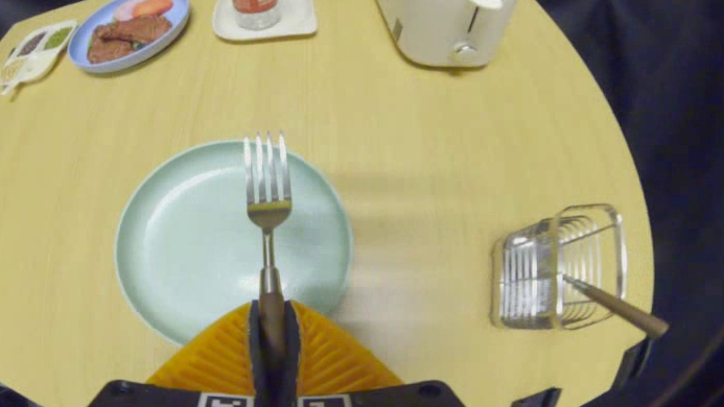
Who's closer to the camera, the surface at (541, 98) or the surface at (378, 403)?
=> The surface at (378, 403)
How far apart are the surface at (37, 145) and the surface at (441, 170) in real space, point to point?
=> 48.5 centimetres
What depth does the camera see the pale green plate at pixel (186, 247) at?
=> 26.1 centimetres
Point to a round wooden table, then give the depth in centimeters.
=> (438, 133), 34.8 centimetres
